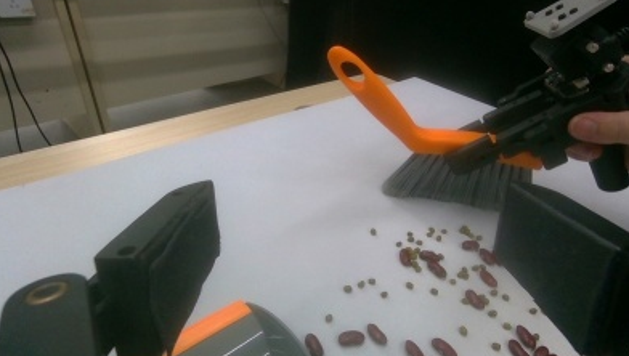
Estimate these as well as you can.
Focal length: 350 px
- pixel (x=183, y=275) depth (from camera): 76 millimeters
- camera range to pixel (x=316, y=13): 1436 millimeters
- camera depth of pixel (x=509, y=241): 88 millimeters
- more remote of pixel (x=517, y=193) and pixel (x=467, y=334): Pixel (x=467, y=334)
- camera-to-pixel (x=490, y=206) distance: 337 millimeters
- depth reading for pixel (x=409, y=300): 242 millimeters
